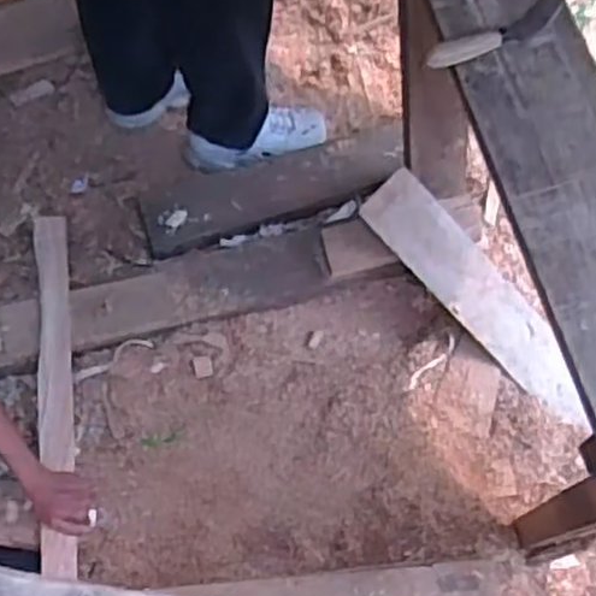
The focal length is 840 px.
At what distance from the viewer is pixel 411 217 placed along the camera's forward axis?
1.528m

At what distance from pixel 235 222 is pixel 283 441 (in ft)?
1.405

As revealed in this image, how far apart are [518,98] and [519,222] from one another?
155 mm

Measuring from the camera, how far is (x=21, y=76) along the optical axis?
176.6 cm

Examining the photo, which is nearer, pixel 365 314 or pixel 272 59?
pixel 365 314

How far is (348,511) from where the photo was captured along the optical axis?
1391 mm

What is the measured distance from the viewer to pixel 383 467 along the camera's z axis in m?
1.428

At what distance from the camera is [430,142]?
148.2 centimetres

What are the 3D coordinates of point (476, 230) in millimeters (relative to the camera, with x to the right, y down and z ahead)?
(330, -122, 1565)

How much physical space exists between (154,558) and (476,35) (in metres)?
0.949

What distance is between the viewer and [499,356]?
153.2cm

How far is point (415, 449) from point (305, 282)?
36.8 cm

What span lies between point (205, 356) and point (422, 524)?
1.594 feet

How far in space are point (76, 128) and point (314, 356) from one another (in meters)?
0.655

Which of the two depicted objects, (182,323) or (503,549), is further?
(182,323)

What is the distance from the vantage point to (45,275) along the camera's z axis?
149.6cm

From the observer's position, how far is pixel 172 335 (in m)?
1.510

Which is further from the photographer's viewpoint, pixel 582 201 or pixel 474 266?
pixel 474 266

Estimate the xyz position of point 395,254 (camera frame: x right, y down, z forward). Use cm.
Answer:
(17.8, -7.6, 154.0)

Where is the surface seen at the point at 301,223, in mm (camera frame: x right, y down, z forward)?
(9, -138, 1632)

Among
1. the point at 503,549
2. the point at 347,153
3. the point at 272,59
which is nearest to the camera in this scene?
the point at 503,549

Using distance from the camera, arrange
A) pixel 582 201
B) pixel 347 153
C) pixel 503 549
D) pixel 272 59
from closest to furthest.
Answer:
1. pixel 582 201
2. pixel 503 549
3. pixel 347 153
4. pixel 272 59

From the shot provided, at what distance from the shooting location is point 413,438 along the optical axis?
1.460 metres
